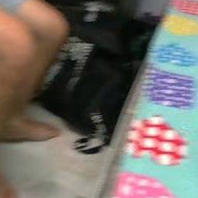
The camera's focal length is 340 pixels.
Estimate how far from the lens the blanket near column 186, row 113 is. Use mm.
Somewhere near 713 millimetres.
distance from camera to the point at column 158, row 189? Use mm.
The camera is 552 millimetres from the point at column 158, row 189.
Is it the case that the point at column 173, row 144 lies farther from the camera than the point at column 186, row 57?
Nope.
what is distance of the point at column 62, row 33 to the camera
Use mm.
It's about 906 millimetres away.
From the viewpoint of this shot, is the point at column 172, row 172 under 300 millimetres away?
Nope.
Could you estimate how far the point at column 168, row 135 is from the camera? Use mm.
Approximately 655 millimetres.
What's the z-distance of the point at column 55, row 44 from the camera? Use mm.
Maybe 911 millimetres.
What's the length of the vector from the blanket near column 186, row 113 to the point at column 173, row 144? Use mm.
My estimate is 105 millimetres.
